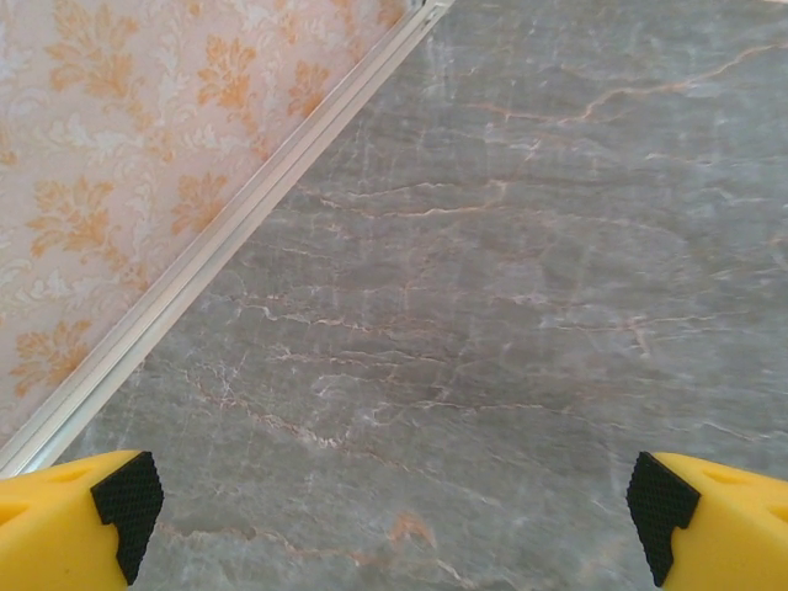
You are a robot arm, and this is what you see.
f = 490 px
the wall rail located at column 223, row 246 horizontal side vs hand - Left.
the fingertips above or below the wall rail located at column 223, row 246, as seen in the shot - Below.
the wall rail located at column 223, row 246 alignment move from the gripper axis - Left 11 cm, then down 3 cm.
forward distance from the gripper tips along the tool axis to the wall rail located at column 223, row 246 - 22 cm.
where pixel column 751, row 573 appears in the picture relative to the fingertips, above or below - Below.
